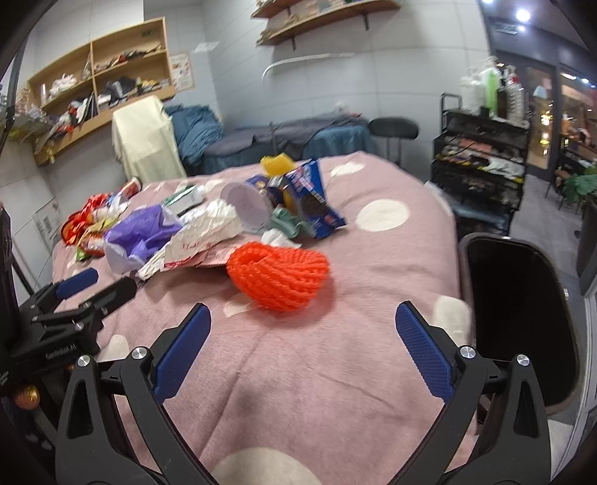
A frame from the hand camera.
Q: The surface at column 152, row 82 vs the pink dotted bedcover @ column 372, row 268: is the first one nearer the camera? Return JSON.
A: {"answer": false}
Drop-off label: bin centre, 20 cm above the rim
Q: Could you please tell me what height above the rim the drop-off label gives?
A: The label gives a height of 20 cm above the rim.
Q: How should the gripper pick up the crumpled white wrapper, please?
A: Pinch it gently by a raised fold.
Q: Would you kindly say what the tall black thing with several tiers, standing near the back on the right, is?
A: A black shelving cart
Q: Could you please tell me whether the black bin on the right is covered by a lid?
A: No, the black bin is open at the top.
